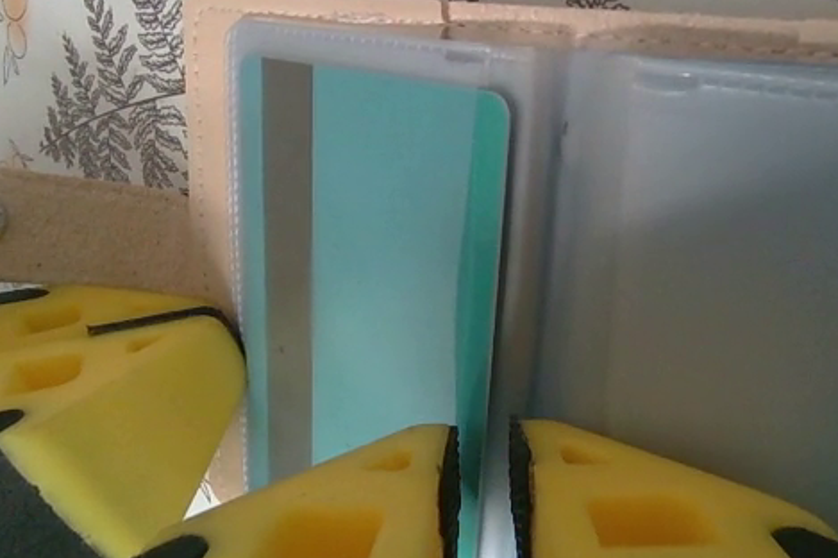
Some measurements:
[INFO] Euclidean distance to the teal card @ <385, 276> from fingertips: 0.029 m
